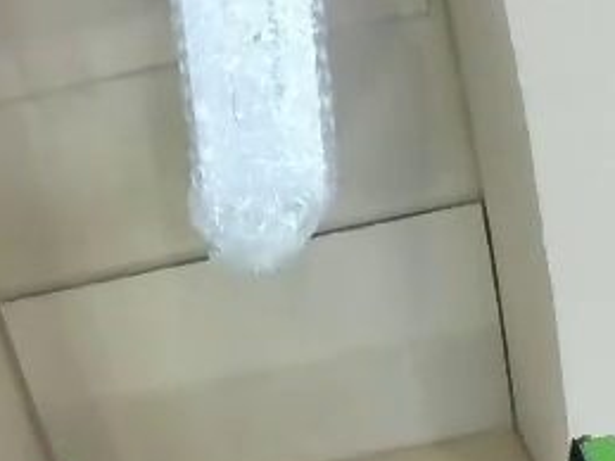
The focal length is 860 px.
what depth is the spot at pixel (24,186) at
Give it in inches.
15.7 inches.
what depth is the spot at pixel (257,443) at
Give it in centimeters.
43.5 centimeters.
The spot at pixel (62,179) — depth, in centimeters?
39.7 centimeters.
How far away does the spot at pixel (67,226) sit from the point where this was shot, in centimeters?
40.3 centimeters.
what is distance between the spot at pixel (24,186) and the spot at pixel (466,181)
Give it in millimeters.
210 millimeters.
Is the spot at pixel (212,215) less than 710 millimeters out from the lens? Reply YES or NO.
YES.
